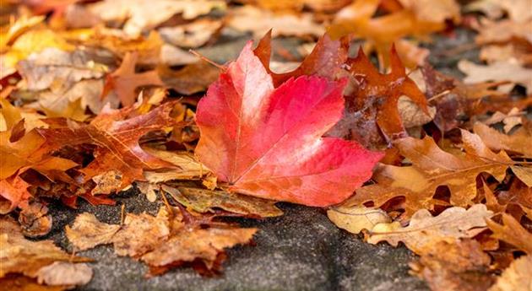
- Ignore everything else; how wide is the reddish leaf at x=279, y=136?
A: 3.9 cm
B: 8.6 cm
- B
